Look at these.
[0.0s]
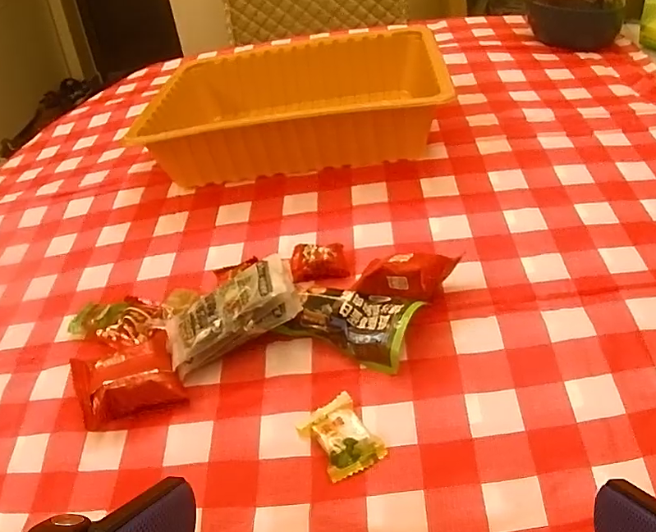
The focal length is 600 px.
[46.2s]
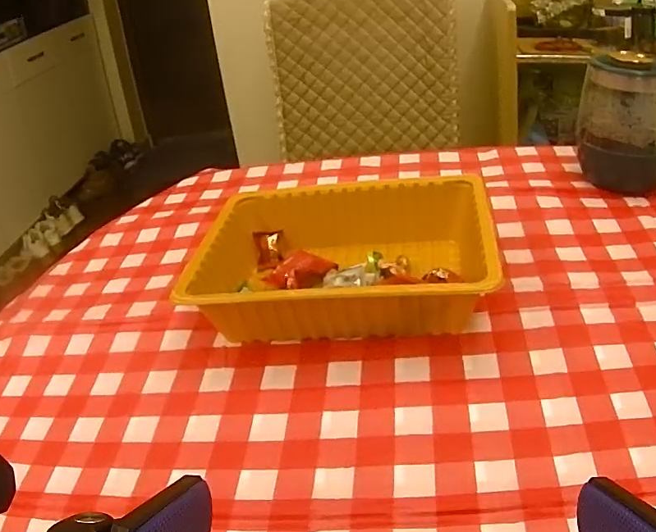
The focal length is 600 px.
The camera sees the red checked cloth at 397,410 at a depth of 45.5 cm.
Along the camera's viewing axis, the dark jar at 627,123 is 65.1 cm out.
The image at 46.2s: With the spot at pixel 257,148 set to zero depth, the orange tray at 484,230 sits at -124.3 cm.
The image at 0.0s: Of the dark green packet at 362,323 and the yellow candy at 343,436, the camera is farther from the dark green packet.
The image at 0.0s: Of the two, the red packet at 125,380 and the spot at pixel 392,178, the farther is the spot at pixel 392,178.
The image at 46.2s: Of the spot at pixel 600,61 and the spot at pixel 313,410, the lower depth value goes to the spot at pixel 313,410.
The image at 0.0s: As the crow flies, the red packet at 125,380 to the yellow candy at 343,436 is 13.3 cm.
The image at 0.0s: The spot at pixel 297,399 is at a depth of 33.6 cm.
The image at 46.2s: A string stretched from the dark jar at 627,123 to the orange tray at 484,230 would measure 27.7 cm.
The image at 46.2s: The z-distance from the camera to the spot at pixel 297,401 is 48.1 cm.
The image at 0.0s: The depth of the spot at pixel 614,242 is 39.7 cm.
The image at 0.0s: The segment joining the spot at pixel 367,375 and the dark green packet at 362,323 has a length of 3.0 cm.
